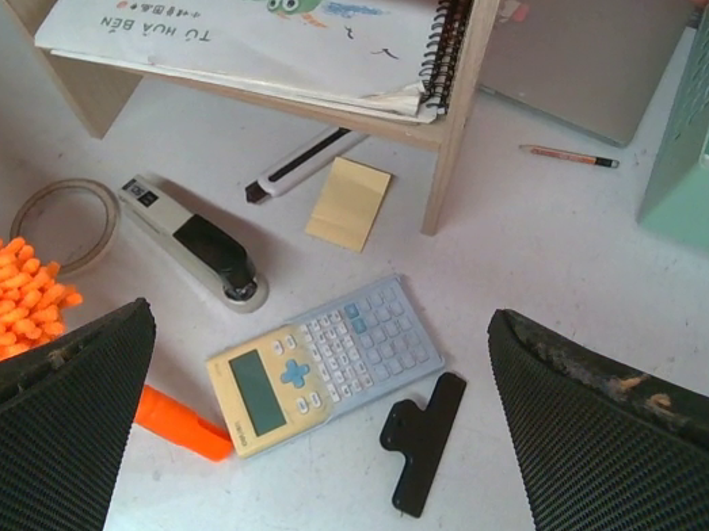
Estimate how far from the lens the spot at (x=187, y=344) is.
41.4 cm.
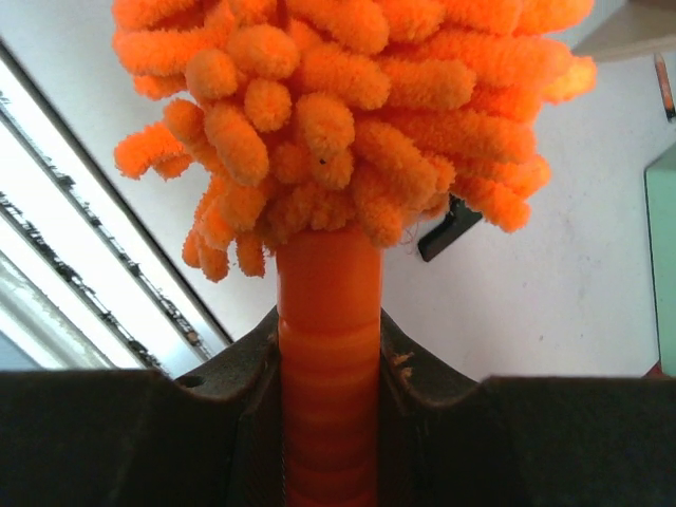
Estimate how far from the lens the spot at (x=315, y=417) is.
9.5 cm.
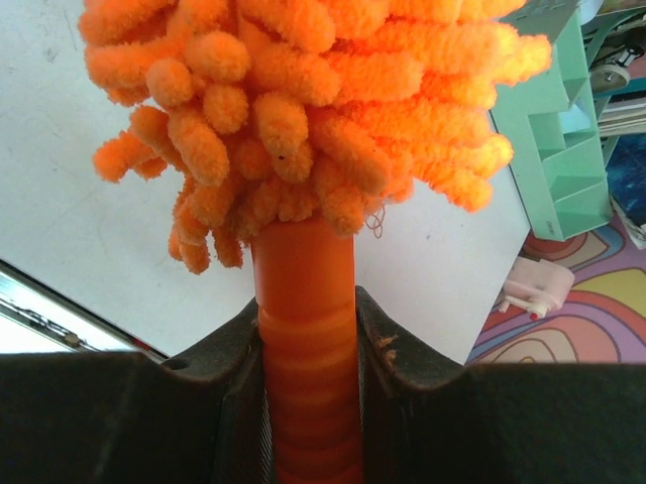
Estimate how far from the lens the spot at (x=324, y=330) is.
9.0 cm.
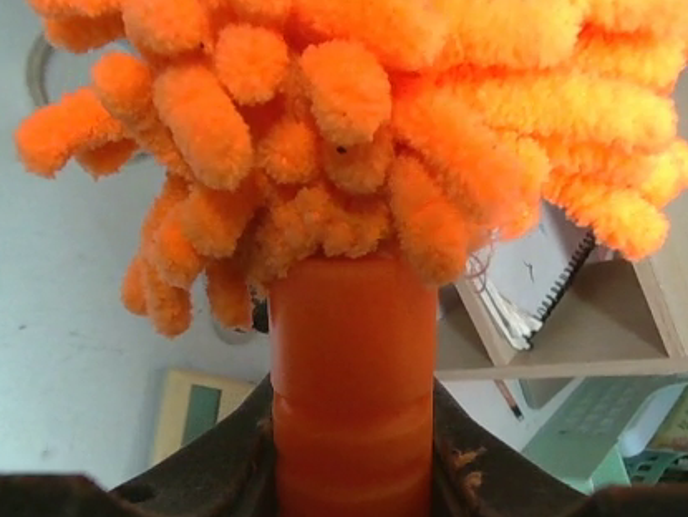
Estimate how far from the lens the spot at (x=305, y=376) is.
8.9 cm.
